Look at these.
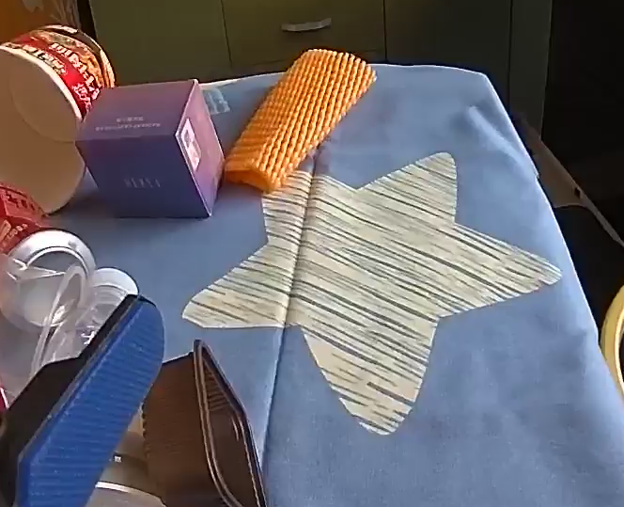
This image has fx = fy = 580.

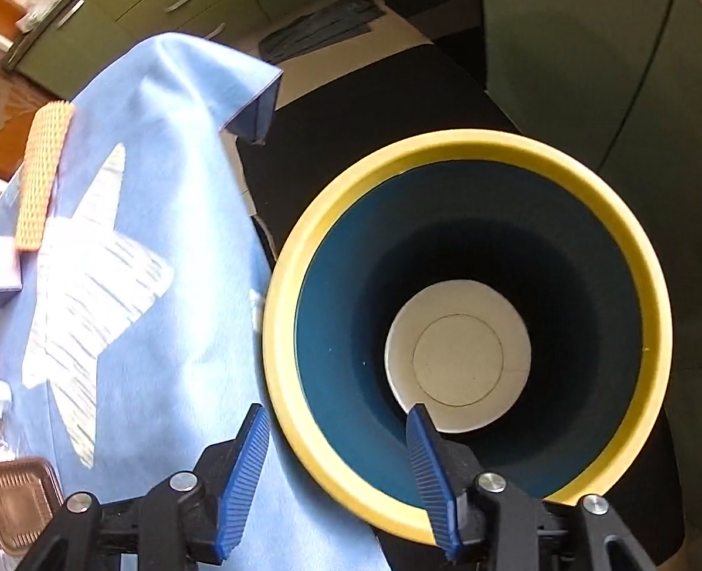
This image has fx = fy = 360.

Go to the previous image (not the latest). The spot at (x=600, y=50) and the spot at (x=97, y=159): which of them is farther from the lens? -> The spot at (x=600, y=50).
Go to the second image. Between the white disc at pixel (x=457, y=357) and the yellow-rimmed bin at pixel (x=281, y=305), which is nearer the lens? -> The yellow-rimmed bin.
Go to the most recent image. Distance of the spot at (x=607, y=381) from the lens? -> Around 173 mm.
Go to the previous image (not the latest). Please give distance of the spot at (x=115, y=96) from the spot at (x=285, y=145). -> Around 126 mm.
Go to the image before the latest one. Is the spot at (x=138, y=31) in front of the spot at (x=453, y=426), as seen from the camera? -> No.
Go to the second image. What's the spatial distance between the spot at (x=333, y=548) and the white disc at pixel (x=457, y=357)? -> Around 197 mm.
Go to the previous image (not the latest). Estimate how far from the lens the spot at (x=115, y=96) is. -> Around 369 mm.
